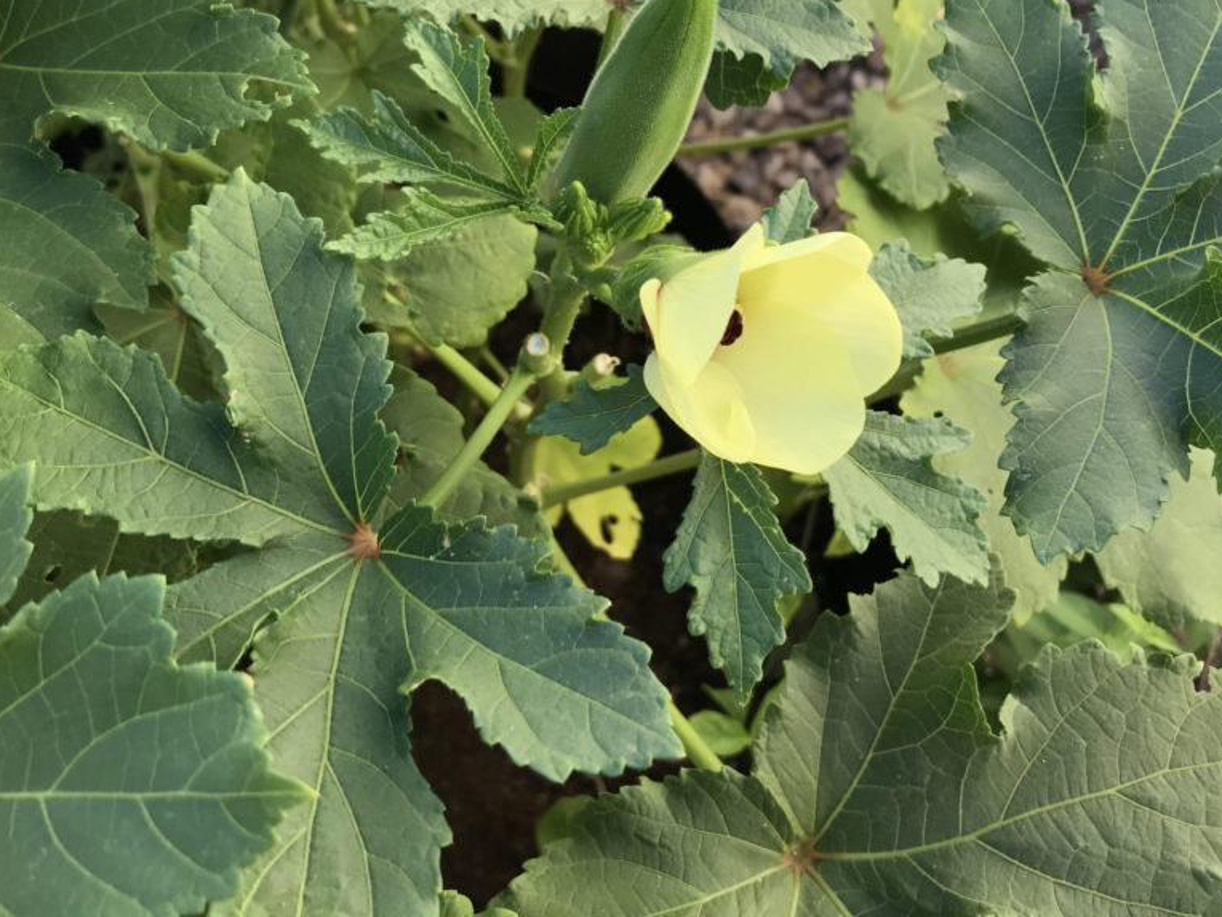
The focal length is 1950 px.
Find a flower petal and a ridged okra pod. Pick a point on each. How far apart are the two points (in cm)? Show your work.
Flower petal: pixel (794, 386), depth ≈ 52.0 cm
Ridged okra pod: pixel (648, 79), depth ≈ 55.7 cm
Difference in the image plane ≈ 9.5 cm
Depth difference = 55.7 − 52.0 = 3.7 cm
Total distance = √(difference in the image plane² + depth difference²) = √(9.5² + 3.7²) = 10.2 cm
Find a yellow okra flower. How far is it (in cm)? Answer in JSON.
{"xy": [773, 348], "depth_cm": 52.1}
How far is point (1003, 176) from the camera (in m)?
0.65
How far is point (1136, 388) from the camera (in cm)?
62.2
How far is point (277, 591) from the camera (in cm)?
56.2
